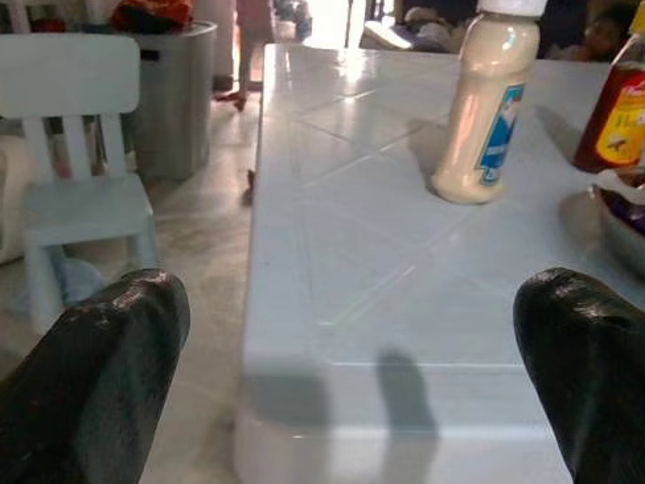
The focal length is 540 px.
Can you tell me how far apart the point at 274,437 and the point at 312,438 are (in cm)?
1.4

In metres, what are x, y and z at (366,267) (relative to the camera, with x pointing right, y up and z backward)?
(0.024, -0.014, -0.296)

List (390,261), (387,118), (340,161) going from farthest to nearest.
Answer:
(387,118) → (340,161) → (390,261)

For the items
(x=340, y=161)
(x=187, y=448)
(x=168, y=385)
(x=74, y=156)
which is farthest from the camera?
(x=74, y=156)

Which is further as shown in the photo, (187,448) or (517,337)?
(187,448)

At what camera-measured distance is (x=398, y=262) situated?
30.4 cm

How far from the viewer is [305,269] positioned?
287mm

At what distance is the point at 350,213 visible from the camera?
0.353m

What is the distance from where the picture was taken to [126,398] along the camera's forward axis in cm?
7.3

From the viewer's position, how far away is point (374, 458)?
19.8 centimetres

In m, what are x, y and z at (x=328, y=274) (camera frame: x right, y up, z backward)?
(0.003, -0.017, -0.286)

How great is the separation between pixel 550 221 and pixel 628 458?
0.328 meters

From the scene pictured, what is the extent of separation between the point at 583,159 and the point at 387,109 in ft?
0.690

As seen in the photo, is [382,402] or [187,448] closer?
[382,402]

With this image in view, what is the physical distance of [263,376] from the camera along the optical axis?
214 mm

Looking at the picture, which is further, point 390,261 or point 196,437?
point 196,437

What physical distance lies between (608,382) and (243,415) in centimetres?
15.2

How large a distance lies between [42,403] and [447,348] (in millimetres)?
204

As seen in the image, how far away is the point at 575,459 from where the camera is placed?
8.2 centimetres

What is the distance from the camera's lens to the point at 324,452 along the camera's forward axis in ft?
0.640

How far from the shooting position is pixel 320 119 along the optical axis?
533mm

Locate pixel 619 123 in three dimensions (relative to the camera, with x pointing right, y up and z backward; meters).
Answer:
(0.242, 0.096, -0.447)

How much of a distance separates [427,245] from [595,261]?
0.336ft
